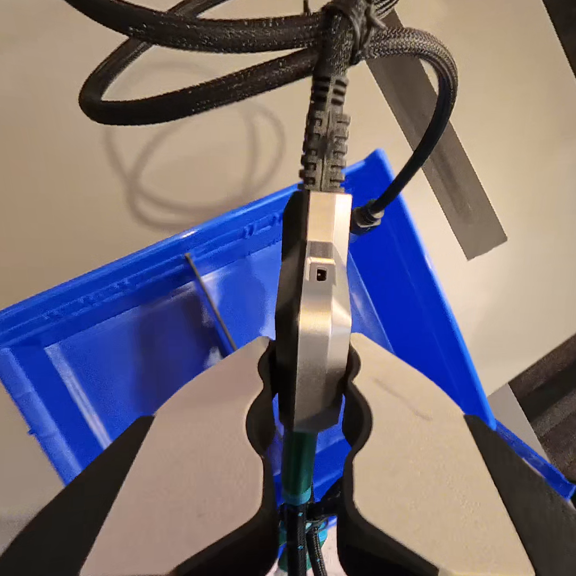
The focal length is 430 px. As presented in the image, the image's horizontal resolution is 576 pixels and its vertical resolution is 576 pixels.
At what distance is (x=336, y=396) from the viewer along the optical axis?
0.363 feet

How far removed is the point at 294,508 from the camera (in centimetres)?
12.0

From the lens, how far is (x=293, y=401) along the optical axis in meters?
0.11

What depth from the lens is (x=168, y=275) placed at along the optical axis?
317 mm

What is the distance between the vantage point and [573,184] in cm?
44.0

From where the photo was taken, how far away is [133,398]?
35.0 cm

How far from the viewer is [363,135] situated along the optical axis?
16.14 inches

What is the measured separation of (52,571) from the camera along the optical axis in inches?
2.32

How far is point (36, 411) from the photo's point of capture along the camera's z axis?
291 mm

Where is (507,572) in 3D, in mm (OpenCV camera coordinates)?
(33, 42, 54)
